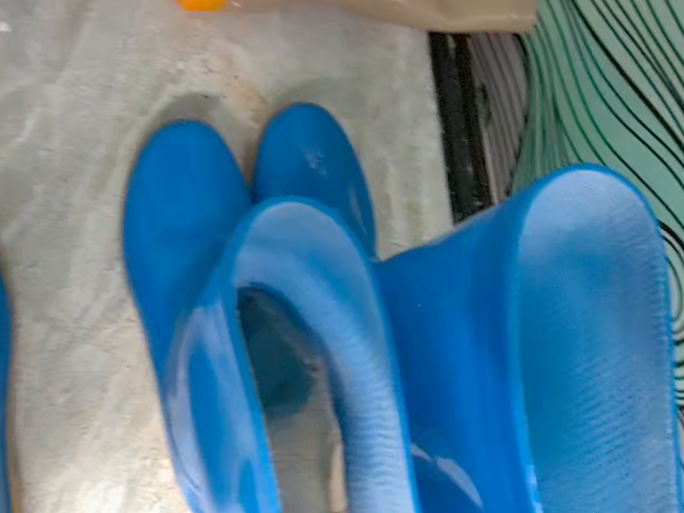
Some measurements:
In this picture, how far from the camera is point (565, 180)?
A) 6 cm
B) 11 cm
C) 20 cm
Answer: C
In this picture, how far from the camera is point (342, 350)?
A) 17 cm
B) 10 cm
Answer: A
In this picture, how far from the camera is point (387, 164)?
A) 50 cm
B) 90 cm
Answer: A
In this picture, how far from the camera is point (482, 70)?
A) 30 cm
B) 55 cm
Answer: B
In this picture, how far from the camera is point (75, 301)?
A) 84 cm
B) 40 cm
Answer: B
